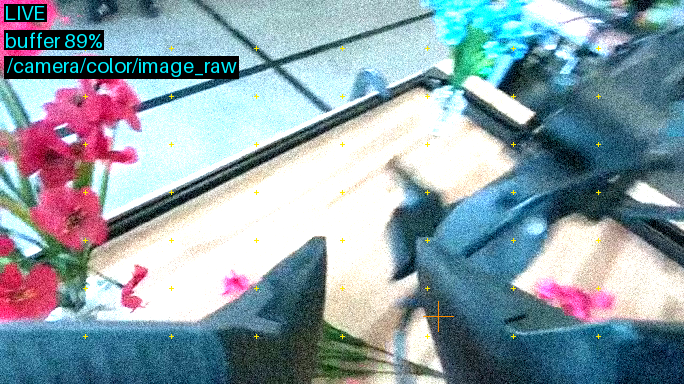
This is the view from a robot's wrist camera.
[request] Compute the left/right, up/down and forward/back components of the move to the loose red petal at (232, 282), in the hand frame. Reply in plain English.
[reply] It's 16.2 centimetres to the left, 21.4 centimetres down and 30.0 centimetres forward.
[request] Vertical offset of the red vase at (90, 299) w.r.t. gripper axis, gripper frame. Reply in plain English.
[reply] I'd say 15.2 centimetres down.
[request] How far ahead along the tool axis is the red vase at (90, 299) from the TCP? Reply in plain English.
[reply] About 17.9 centimetres along the axis.
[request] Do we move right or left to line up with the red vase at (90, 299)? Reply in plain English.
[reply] Left.
